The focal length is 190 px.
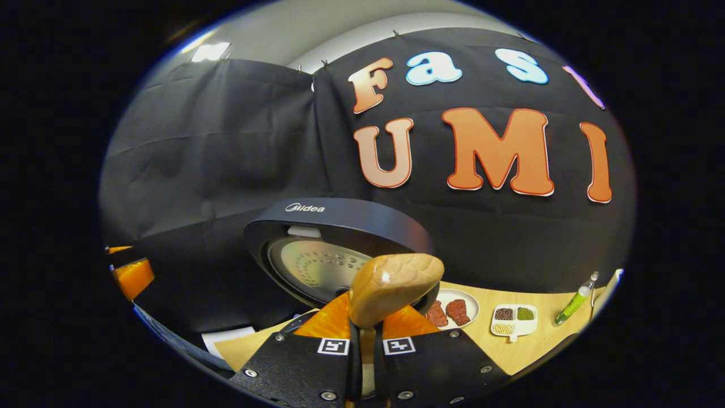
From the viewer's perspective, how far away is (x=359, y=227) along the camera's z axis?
10.5 cm

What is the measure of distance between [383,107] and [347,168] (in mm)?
384

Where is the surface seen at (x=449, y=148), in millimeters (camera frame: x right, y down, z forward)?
(287, -230, 531)

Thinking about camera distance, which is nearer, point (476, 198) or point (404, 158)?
point (476, 198)

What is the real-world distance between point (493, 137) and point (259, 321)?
1.419m

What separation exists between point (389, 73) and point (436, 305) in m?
1.031

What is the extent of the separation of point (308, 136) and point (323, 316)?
1060mm

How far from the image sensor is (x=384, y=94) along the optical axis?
64.2 centimetres

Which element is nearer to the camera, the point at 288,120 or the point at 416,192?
the point at 416,192

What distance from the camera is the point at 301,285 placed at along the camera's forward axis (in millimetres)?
229

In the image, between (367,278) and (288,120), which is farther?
(288,120)

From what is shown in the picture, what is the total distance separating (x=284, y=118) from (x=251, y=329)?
135.5 cm

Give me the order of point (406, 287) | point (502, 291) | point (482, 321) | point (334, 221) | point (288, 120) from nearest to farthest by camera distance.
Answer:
point (406, 287) → point (334, 221) → point (482, 321) → point (502, 291) → point (288, 120)

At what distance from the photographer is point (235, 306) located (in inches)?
24.46

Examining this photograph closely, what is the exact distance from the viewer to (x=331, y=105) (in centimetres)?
89.4

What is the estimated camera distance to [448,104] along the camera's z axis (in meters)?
0.483

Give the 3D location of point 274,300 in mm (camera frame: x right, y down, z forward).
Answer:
(-522, 606, 845)

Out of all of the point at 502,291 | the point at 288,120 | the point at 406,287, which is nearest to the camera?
the point at 406,287

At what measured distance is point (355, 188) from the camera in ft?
2.917

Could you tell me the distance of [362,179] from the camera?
84.6 centimetres

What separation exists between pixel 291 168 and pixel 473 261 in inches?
38.06

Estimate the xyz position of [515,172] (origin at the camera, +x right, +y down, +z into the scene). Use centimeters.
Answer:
(46.4, -12.5, 39.9)

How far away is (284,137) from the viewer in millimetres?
847
